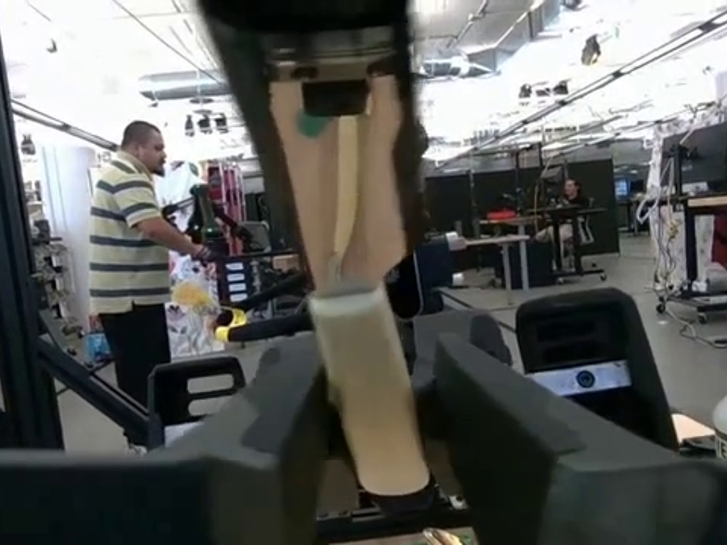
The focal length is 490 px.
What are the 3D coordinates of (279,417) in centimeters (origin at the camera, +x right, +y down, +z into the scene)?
(-1.2, 2.0, 6.7)

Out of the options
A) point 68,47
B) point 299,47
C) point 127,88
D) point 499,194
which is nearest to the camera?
point 299,47

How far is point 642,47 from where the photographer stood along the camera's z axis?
15.783ft

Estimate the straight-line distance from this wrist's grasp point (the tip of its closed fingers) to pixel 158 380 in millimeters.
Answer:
117

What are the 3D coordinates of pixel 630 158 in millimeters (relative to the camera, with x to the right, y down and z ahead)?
(2815, -1208, 5326)

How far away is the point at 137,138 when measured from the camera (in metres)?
2.337

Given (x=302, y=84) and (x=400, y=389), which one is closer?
(x=302, y=84)

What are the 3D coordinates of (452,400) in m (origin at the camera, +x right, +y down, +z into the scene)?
(0.016, 0.023, 0.091)

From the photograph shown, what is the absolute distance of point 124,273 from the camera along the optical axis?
7.500 ft

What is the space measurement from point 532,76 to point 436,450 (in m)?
5.855

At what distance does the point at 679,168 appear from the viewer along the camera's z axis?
3.736 m

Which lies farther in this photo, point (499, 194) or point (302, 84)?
point (499, 194)

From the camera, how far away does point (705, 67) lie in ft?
14.718

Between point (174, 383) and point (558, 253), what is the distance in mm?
5618

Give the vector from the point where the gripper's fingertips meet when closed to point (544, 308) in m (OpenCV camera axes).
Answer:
(0.063, -0.004, 0.080)

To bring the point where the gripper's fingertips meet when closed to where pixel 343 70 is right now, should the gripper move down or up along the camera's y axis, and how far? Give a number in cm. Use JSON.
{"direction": "up", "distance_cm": 3.9}

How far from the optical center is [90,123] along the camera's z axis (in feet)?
15.374

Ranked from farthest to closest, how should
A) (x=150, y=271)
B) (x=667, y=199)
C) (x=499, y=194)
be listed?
(x=499, y=194), (x=667, y=199), (x=150, y=271)

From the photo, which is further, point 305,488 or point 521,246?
point 521,246

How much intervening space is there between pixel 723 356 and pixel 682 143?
165.3 cm

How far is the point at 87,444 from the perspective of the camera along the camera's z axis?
100.41 inches

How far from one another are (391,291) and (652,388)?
0.102m

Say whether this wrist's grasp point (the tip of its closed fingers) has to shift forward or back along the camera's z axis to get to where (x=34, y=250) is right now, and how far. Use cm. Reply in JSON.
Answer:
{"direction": "forward", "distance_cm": 35.9}

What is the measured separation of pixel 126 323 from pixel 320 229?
2.533m

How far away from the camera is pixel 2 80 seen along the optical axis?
441 millimetres

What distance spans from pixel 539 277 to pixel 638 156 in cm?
162.5

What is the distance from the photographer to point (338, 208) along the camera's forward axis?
0.066 metres
